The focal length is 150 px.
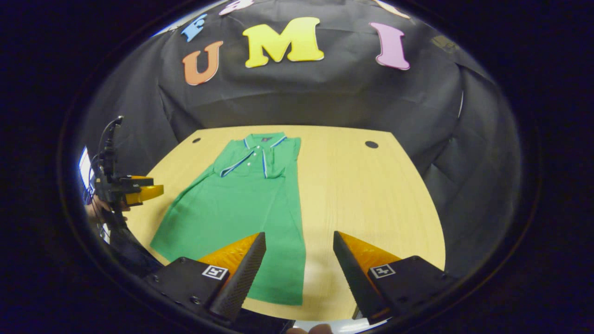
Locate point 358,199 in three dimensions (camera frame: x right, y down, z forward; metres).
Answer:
(0.145, 0.077, 0.326)

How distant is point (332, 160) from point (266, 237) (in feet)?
1.036

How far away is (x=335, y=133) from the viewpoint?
606 mm

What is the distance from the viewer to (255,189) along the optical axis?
14.64 inches

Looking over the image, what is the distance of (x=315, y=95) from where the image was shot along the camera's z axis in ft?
1.823

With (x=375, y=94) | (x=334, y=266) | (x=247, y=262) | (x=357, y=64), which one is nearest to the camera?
(x=247, y=262)

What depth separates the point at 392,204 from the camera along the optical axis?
30.0 centimetres

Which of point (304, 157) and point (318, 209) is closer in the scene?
point (318, 209)

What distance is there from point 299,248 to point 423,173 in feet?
2.917

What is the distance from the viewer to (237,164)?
454mm

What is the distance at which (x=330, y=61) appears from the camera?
42.8 cm

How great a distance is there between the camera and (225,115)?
0.683 metres

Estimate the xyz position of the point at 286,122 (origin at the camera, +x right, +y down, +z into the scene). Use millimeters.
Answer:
(-56, -266, 681)

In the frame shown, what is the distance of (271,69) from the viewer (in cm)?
49.4

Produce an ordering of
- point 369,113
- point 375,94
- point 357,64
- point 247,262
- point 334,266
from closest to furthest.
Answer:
point 247,262 < point 334,266 < point 357,64 < point 375,94 < point 369,113

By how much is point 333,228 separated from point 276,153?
33.1cm

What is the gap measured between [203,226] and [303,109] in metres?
0.627

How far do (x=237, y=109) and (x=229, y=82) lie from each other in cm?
17.4

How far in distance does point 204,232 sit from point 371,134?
0.723 metres

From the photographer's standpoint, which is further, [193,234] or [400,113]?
[400,113]

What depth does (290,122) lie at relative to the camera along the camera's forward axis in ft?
2.229

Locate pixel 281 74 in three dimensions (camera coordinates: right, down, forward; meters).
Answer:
(-0.069, -0.468, 0.507)

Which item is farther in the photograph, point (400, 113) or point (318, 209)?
point (400, 113)
